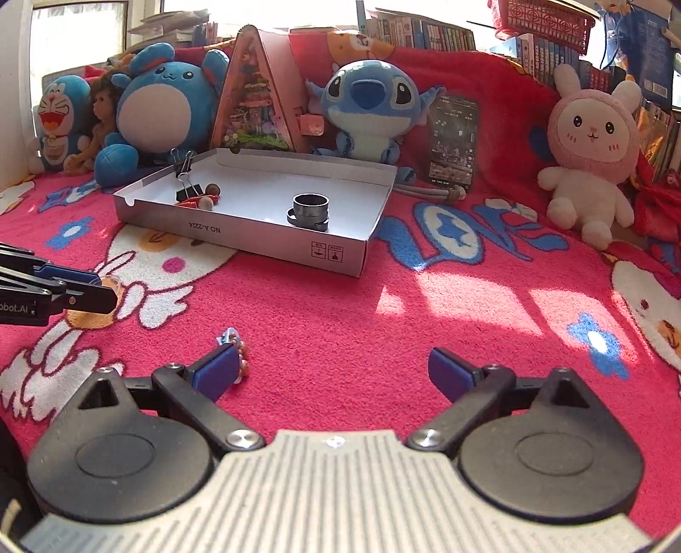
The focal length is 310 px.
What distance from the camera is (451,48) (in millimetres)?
458

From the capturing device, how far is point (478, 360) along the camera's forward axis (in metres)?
0.191

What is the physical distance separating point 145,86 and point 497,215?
1.966ft

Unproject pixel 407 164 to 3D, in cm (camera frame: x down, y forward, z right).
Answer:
(-17.4, 49.1, 11.7)

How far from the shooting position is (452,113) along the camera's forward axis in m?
0.452

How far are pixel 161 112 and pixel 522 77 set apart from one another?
0.607 metres

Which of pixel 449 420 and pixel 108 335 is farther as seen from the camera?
pixel 108 335

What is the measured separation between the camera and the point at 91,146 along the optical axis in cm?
50.4

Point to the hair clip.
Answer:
[228, 334]

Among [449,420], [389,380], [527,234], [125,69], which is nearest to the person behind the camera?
[449,420]

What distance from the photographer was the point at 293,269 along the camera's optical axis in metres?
0.266

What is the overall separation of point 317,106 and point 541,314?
439 mm

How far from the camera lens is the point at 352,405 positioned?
16.5 cm

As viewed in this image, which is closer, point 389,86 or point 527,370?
point 527,370

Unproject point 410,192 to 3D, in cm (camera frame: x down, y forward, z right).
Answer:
(-10.9, 42.4, 10.3)

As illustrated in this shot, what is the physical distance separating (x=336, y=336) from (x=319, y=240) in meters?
0.081

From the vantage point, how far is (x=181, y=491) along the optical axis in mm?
37

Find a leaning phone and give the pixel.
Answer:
(453, 141)

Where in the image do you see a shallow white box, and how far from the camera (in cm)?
(256, 243), 27.1 cm

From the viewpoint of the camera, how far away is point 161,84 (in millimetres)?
410
